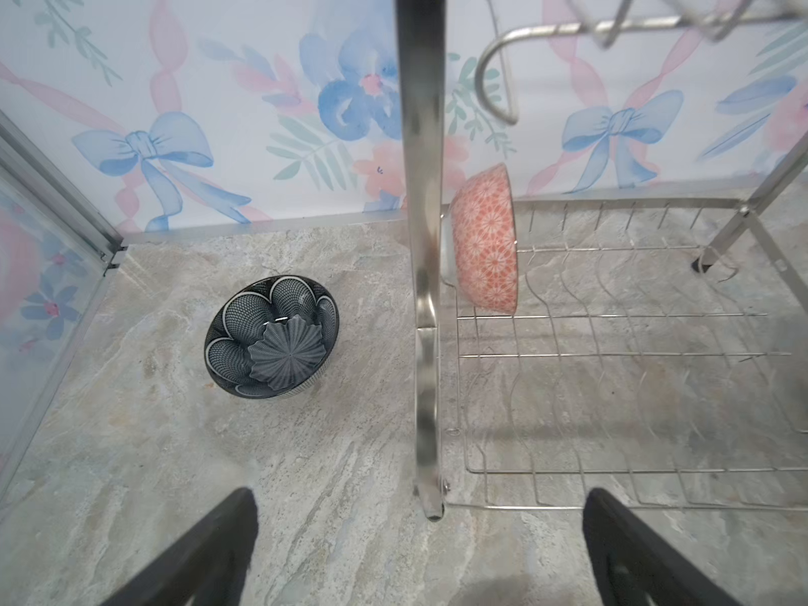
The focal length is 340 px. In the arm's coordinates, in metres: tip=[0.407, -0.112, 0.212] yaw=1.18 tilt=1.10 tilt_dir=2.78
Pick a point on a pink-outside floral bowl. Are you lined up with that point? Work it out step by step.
Pink-outside floral bowl: at (483, 223)
Where the gripper would land, going straight down: (431, 551)
Offset right in the picture ≈ 0.042 m
Offset up in the picture ≈ 0.173 m
Picture right, in the arm's axes = (cos(yaw), sin(yaw)) = (cos(1.18), sin(1.18)) = (0.381, 0.925)
Picture up, in the arm's axes = (-sin(yaw), cos(yaw)) = (-0.925, 0.381)
Move = offset right * picture right + offset up * picture up = 0.042 * (0.381, 0.925) + 0.173 * (-0.925, 0.381) = (-0.144, 0.105) m
Goal = tip + move = (0.407, -0.112) + (-0.144, 0.105) = (0.263, -0.007) m
Distance to move = sqrt((-0.144)^2 + 0.105^2) = 0.178 m
Lined up (within 0.02 m)? 0.178 >= 0.02, so no
